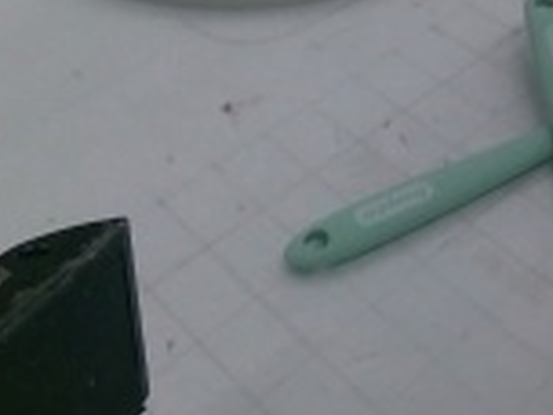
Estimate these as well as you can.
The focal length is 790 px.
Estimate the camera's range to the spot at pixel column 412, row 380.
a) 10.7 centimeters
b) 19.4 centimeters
b
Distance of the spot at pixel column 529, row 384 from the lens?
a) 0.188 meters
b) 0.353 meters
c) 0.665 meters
a
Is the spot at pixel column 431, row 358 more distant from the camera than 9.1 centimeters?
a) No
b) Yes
b
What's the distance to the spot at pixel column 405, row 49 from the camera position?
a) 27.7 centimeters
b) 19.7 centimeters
a
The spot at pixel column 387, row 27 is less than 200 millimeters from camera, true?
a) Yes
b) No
b
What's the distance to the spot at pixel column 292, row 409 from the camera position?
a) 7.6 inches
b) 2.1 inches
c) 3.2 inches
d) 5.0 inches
a
